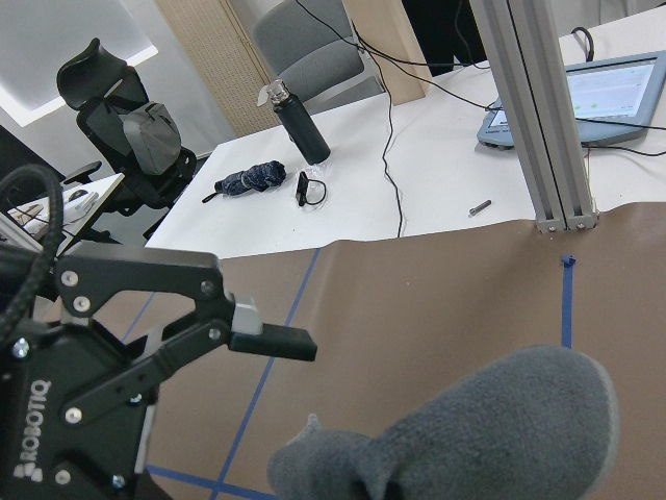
Question: Depth estimate for the aluminium post at [531, 115], please. Answer in m.
Answer: 0.497

Question: Please report the distance between the lens and the spot at [112, 140]. Answer in m.
Answer: 2.478

Question: is the spot at [284, 477] further away than 0.4 m from cam
Reply YES or NO.
Answer: NO

Question: Please report the distance between the lens and the spot at [603, 74]. Answer in m.
Answer: 0.893

Question: how far between the aluminium post at [531, 115] and the spot at [145, 302]
Answer in m.
Answer: 0.834

Question: Find out if the spot at [145, 302] is farther than 2 m from the camera
Reply YES or NO.
Answer: NO

Question: How far would I have to move to get from the spot at [349, 477] to the spot at [104, 360] in a straight line, in m?
Answer: 0.126

Question: Has the spot at [349, 477] got more than 0.079 m of space between it and the camera? Reply YES or NO.
Answer: YES

